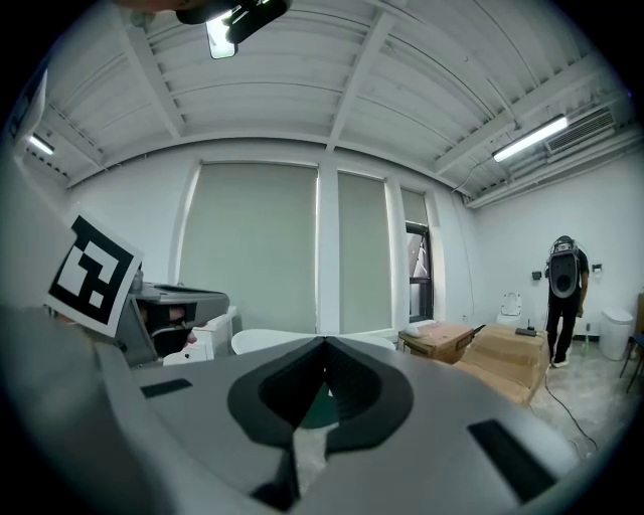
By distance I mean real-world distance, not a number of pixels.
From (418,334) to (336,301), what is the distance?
867 millimetres

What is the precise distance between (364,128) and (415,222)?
1.527 m

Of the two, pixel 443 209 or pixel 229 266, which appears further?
pixel 443 209

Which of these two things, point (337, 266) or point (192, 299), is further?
point (337, 266)

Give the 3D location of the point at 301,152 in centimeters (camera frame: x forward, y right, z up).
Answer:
(158.9, -27.9, 131.5)

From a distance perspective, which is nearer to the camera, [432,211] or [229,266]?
[229,266]

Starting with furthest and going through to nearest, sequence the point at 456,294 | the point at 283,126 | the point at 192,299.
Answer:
the point at 456,294 > the point at 283,126 > the point at 192,299

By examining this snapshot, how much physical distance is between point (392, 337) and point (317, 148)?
249.2cm

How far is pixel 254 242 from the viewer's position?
1535 millimetres

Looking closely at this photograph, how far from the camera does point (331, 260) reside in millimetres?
1571

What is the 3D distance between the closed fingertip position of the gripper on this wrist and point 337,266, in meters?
1.480

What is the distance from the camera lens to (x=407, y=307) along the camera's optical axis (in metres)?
1.685

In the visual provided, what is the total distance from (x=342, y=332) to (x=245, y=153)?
242.5 cm

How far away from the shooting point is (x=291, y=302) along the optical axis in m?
1.561

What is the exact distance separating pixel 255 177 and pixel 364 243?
1580mm

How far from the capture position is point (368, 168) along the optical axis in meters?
1.821

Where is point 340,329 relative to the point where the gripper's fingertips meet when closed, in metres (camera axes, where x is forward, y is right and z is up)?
(1.555, 0.192, -0.733)

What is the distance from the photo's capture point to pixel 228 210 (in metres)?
1.501

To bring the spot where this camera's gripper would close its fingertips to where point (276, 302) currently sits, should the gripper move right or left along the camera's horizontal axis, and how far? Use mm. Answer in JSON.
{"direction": "left", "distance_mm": 500}

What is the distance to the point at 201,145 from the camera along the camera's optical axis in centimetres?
130.6

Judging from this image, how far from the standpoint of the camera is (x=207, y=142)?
132.6 cm

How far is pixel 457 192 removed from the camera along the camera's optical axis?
2267 mm

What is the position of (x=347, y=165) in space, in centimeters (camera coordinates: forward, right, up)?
(179.3, 30.4, 126.5)

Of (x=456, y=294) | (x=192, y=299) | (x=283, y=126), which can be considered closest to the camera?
(x=192, y=299)

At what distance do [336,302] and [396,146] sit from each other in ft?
7.201

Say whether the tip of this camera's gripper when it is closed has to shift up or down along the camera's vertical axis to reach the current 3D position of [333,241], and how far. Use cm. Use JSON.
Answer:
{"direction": "up", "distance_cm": 26.1}

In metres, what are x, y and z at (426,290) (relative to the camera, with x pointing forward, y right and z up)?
(2.184, 1.652, -0.469)
